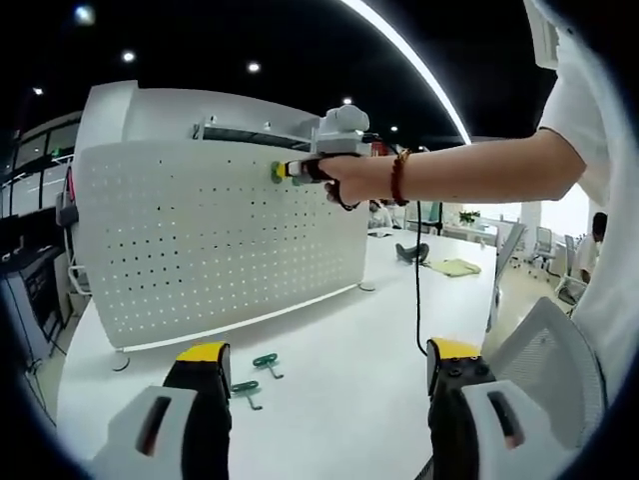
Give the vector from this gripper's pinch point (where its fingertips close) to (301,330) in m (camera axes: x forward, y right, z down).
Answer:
(0.294, -0.048, 0.129)

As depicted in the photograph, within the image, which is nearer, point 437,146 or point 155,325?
point 155,325

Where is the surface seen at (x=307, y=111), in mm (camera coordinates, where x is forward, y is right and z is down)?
(3086, -307, -2274)

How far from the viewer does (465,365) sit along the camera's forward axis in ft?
0.224

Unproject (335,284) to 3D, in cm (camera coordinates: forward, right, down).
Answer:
(59.8, 3.1, 11.3)

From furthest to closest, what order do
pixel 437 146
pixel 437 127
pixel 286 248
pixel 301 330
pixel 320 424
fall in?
pixel 437 146 → pixel 437 127 → pixel 286 248 → pixel 301 330 → pixel 320 424

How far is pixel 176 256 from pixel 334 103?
3.927 meters

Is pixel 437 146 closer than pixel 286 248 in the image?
No

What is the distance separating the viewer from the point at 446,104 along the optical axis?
216.0 centimetres

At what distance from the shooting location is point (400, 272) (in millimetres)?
797

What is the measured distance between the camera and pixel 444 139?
4146 mm

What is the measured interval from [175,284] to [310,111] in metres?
3.681

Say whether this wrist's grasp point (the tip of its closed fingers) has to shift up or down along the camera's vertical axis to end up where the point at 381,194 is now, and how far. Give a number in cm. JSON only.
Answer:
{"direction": "up", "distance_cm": 10.9}

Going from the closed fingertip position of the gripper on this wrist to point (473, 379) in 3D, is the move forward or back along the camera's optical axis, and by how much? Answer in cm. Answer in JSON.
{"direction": "back", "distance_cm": 6.8}

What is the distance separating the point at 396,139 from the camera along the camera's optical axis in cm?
463.6

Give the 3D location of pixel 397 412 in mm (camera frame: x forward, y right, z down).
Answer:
(211, 101, 231)

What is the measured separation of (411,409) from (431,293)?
45.3 cm

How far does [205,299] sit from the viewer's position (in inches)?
13.70

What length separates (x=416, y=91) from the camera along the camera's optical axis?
8.459 ft

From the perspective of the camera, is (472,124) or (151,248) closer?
(151,248)

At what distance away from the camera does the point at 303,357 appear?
1.101 ft

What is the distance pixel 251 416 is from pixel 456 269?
92.5cm

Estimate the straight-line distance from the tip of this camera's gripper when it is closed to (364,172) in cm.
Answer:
18.6

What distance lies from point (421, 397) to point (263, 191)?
457 mm

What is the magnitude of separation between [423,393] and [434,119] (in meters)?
4.842

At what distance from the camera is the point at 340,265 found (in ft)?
1.949

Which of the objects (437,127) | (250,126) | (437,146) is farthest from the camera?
(437,146)
